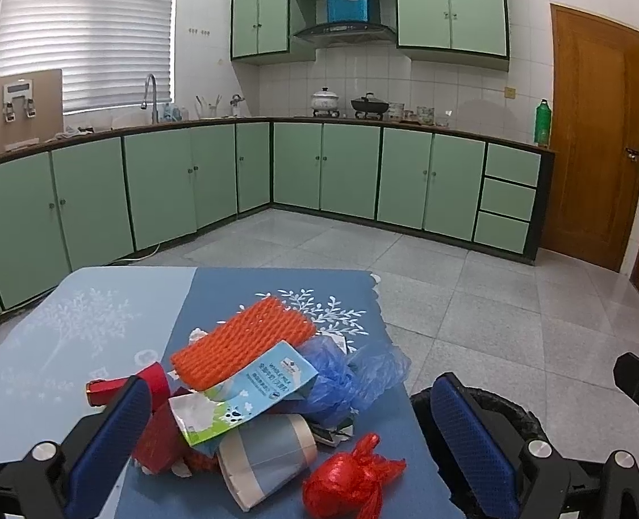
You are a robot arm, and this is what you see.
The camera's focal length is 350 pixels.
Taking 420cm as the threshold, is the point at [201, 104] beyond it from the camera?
no

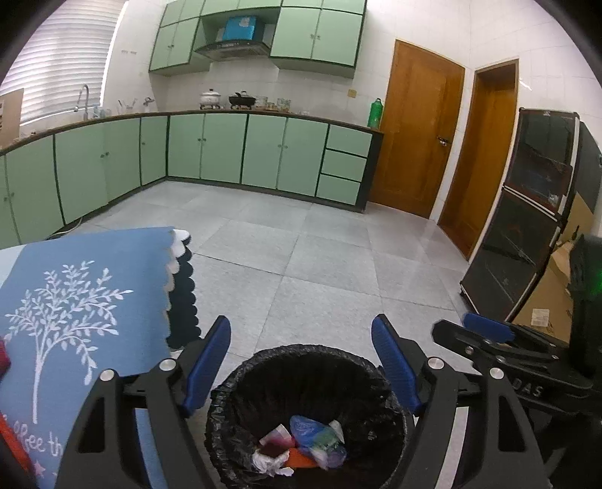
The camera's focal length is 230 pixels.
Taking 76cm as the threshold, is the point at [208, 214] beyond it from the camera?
yes

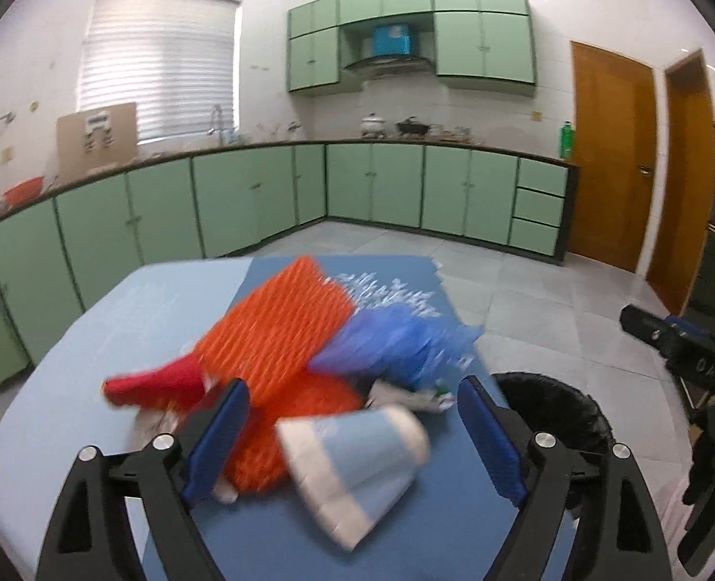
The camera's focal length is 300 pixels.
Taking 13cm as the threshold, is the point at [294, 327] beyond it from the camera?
yes

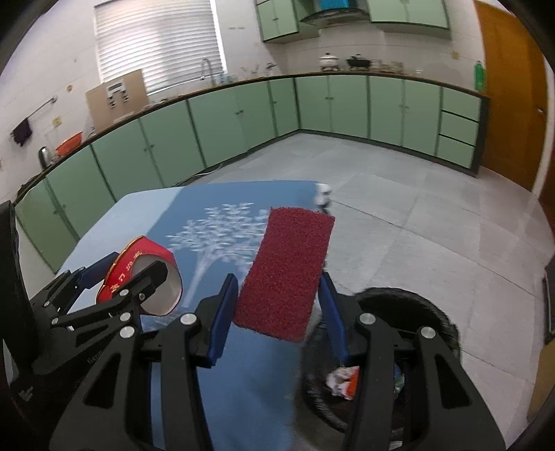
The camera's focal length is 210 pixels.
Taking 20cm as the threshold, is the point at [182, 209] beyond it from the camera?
yes

